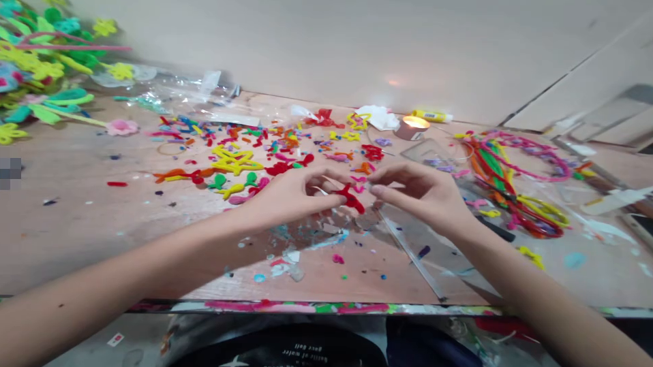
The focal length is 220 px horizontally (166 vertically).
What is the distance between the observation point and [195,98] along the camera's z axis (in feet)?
1.411

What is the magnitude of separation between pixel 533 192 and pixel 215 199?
566mm

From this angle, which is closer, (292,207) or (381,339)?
(292,207)

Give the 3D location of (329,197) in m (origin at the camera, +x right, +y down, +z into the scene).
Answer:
(0.002, 0.018, 0.210)

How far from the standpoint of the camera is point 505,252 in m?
0.207

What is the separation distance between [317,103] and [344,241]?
51.0 cm

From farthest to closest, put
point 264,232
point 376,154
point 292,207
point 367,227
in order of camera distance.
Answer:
point 376,154 > point 367,227 > point 264,232 > point 292,207

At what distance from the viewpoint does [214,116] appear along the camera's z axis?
41.7 cm

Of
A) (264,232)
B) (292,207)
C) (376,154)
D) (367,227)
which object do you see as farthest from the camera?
(376,154)

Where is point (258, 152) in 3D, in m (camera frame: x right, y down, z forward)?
(-0.120, -0.072, 0.373)

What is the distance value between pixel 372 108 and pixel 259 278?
53.1 cm

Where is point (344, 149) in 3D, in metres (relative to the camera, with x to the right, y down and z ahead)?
(0.033, -0.088, 0.432)

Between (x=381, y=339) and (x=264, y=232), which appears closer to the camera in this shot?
(x=264, y=232)

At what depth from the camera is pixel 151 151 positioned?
0.321 m

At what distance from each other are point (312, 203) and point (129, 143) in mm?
344

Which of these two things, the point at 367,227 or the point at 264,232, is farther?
the point at 367,227

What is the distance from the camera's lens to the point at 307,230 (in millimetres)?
275

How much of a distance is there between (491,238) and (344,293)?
0.160 metres

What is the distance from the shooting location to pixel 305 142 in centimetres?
42.2

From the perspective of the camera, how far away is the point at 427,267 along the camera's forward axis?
0.273 metres

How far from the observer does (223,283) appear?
0.207 m

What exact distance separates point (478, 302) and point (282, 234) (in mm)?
247

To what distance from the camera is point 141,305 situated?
186mm
